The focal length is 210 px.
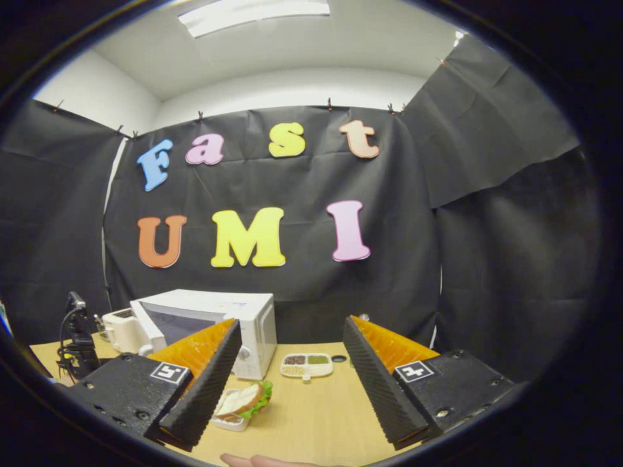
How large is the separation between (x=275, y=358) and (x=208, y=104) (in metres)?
2.322

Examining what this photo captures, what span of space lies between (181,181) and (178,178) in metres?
0.042

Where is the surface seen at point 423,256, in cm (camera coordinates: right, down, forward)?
(51.7, 11.5, 84.0)

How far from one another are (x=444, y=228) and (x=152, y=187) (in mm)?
1529

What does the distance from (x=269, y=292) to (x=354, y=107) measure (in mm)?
1274

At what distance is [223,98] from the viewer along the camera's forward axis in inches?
57.69

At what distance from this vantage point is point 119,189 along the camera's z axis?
2.825 ft

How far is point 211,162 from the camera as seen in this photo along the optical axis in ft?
3.138

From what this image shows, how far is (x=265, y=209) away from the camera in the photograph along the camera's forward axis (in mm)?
942

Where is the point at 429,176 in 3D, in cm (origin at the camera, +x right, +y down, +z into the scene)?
(58.5, -31.0, 84.9)

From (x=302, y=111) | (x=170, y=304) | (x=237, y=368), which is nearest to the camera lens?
(x=237, y=368)

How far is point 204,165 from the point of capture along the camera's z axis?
0.956 meters

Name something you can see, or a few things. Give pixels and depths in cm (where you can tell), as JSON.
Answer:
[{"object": "sandwich", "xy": [247, 399]}, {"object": "wooden counter", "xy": [309, 421]}, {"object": "white toaster", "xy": [124, 331]}, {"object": "white microwave oven", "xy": [261, 333], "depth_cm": 49.7}, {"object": "small divided dish", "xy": [307, 365], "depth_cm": 52.9}, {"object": "white tray", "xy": [229, 425]}]

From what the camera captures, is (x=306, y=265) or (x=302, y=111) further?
(x=302, y=111)

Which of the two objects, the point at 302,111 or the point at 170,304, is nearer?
the point at 170,304

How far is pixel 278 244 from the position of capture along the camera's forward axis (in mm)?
912

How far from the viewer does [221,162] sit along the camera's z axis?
3.167 feet

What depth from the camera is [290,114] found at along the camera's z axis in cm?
101.2
